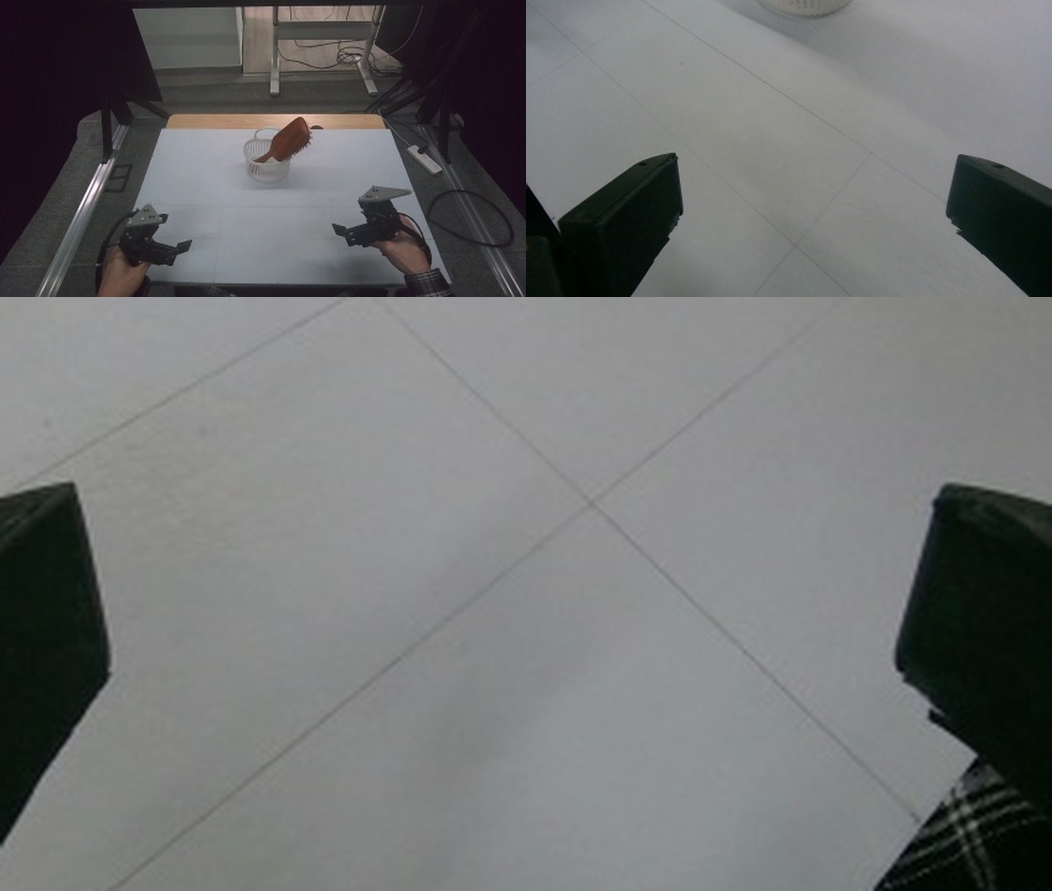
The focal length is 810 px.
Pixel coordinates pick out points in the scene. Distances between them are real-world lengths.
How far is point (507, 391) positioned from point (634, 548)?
5.6cm

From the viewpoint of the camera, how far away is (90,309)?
0.688ft

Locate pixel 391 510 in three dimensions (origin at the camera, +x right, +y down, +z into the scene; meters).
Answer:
(-0.034, -0.021, 0.202)

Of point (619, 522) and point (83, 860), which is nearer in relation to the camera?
point (83, 860)

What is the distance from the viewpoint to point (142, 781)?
0.165m

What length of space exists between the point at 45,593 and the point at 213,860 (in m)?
0.102

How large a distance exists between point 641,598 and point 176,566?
114 millimetres

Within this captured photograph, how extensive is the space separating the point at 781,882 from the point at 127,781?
0.144m

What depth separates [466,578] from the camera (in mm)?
199

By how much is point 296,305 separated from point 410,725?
125 millimetres

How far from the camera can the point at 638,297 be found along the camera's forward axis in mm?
246

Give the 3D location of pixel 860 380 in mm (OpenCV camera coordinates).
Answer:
(99, -64, 249)

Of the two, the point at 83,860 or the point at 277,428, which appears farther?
the point at 277,428

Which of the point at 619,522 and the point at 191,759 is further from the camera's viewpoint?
the point at 619,522

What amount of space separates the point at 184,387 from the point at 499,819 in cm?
13.7

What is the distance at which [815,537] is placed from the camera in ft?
0.732

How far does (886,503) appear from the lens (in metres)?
0.232

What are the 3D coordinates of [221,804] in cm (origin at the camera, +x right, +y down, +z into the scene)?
(-6.5, 4.5, 16.6)

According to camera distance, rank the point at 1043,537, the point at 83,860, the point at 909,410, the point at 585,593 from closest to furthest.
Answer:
the point at 1043,537 → the point at 83,860 → the point at 585,593 → the point at 909,410

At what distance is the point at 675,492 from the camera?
22.0 cm

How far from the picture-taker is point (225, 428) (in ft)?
0.665

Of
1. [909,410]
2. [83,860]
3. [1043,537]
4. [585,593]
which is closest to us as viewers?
[1043,537]

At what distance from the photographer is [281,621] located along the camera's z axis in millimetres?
185
